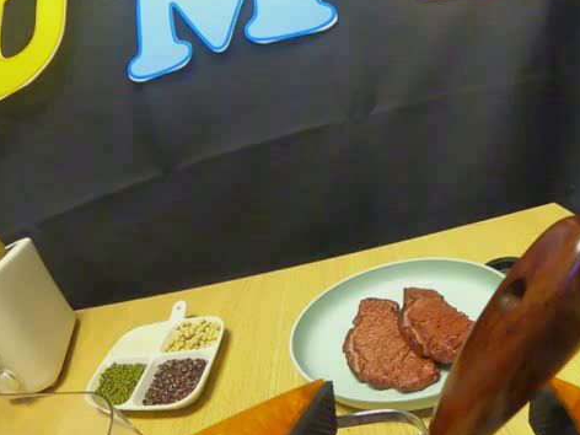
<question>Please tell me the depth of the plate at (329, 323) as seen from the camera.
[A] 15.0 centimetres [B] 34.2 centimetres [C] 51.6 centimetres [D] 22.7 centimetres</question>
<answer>B</answer>
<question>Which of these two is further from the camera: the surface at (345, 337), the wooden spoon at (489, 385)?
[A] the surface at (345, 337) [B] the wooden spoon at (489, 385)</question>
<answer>A</answer>
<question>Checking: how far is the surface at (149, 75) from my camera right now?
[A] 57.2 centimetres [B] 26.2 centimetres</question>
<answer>A</answer>
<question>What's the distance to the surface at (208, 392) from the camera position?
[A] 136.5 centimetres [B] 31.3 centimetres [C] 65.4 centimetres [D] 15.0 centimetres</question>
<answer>B</answer>
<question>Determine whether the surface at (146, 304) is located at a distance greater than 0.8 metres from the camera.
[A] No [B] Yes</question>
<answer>A</answer>
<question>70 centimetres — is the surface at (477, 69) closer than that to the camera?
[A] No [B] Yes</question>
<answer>B</answer>
